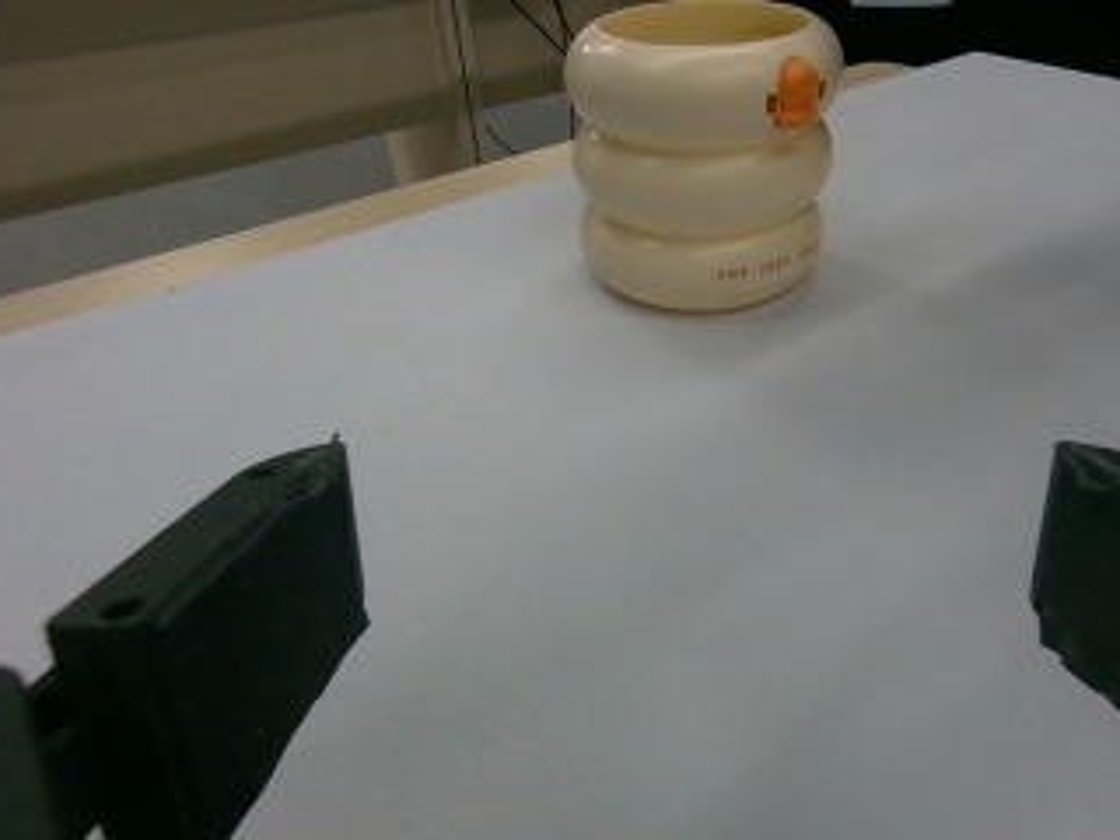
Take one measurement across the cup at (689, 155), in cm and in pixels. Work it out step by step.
Actual span: about 9.9 cm
Edge pixels: (572, 155), (831, 155)
Apparent span = 831 - 572 = 259 px
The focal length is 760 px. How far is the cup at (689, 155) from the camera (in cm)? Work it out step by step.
Depth = focal length * actual span / apparent span = 760 * 9.9 / 259 = 29.1 cm
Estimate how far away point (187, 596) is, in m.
0.063
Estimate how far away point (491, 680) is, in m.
0.185
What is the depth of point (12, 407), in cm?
27.8
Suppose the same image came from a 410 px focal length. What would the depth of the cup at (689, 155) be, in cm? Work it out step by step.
Depth = focal length * actual span / apparent span = 410 * 9.9 / 259 = 15.7 cm
